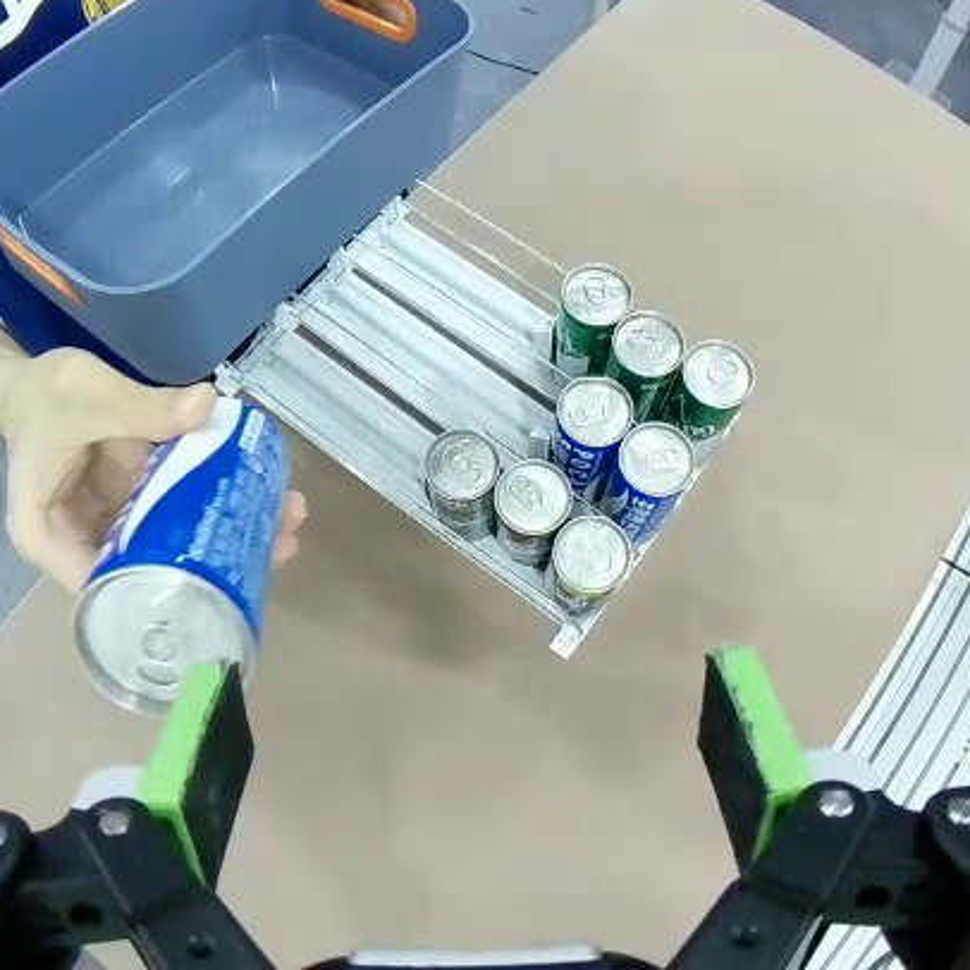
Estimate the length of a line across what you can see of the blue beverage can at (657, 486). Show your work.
Actual size ≈ 4.5 cm
Endpoints: (615, 472), (680, 494)
Size in the image = sqrt((680 - 615)^2 + (494 - 472)^2) = 69 px
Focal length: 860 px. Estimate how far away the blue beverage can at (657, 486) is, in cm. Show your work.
Distance from the camera = focal length * actual size / size in the image = 860 * 4.5 / 69 = 56.1 cm
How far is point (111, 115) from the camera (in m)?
0.52
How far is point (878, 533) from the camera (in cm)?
67.6
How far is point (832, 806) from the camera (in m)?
0.10
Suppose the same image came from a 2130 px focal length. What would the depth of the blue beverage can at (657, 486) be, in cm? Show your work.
Distance from the camera = focal length * actual size / size in the image = 2130 * 4.5 / 69 = 138.9 cm
